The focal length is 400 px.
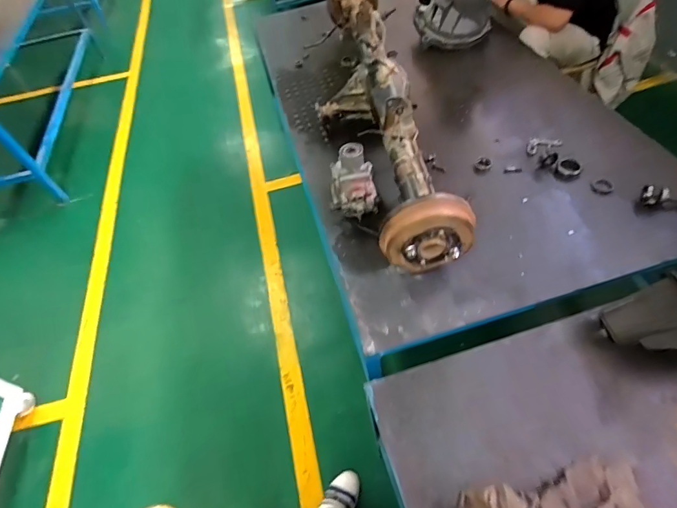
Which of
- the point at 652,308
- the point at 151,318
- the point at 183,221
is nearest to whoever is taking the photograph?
the point at 652,308

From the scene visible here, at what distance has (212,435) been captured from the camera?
1.678m

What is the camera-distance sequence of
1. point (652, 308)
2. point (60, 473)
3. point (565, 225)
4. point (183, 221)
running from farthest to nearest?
point (183, 221)
point (60, 473)
point (565, 225)
point (652, 308)

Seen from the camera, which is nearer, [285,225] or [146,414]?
[146,414]

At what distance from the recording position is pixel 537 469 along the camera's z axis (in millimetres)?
787

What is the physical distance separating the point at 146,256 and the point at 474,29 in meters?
1.977

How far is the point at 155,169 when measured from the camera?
8.723 feet

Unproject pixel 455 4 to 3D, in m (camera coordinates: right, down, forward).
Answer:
(0.484, -1.040, 1.657)

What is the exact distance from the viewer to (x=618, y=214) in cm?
120.9

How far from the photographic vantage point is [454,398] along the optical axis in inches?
33.99

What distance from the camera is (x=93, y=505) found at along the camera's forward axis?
1.505 m

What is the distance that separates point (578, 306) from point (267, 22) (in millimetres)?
2127

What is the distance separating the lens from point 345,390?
5.159 feet

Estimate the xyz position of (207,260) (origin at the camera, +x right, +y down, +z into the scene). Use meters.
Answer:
(-0.717, 0.034, 2.140)

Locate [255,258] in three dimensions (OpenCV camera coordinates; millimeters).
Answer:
(-440, 23, 2078)

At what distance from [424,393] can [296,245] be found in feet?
4.188

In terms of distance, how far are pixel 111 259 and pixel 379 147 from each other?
63.30 inches

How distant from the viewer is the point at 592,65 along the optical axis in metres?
2.075

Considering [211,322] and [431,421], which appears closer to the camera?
[431,421]

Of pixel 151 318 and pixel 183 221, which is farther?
pixel 183 221

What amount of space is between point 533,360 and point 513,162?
0.684m

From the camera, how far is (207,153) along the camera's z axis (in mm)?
2747

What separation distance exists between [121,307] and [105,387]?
1.271 feet
